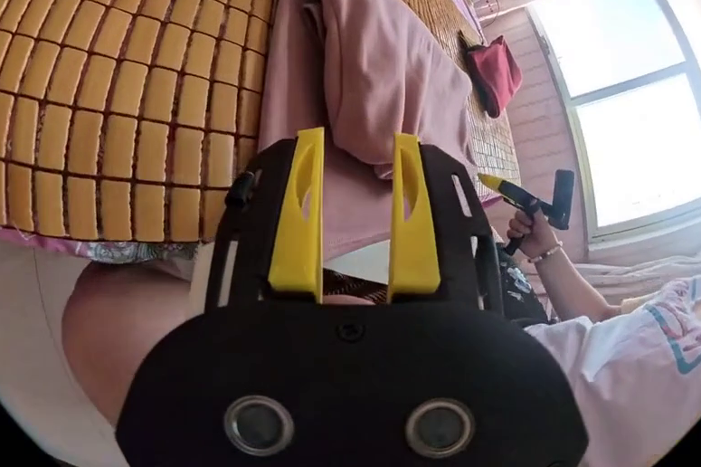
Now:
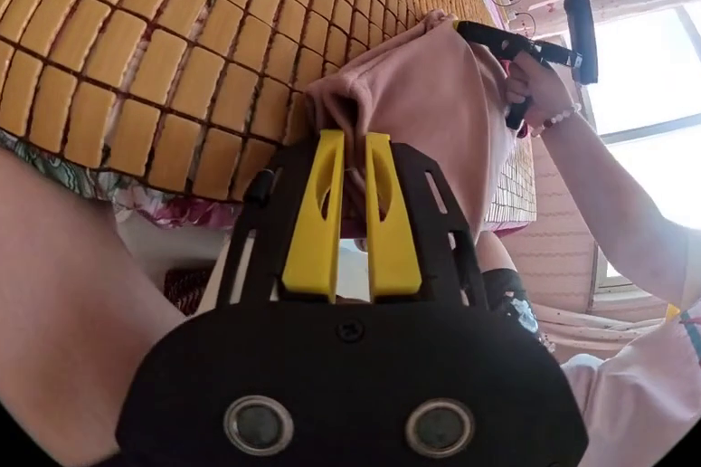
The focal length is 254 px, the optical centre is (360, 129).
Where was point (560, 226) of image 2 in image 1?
[545, 186]
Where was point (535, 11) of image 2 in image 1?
out of view
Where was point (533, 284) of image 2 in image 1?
hidden
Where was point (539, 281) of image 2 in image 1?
hidden
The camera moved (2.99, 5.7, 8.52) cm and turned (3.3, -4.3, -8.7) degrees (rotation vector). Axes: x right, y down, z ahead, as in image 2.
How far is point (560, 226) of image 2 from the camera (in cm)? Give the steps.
Match in image 1: (545, 186)
Lens distortion: too large to triangulate
Depth ≈ 126.5 cm
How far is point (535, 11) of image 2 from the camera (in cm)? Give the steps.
Match in image 1: out of view, so can't triangulate
Depth ≈ 161.7 cm
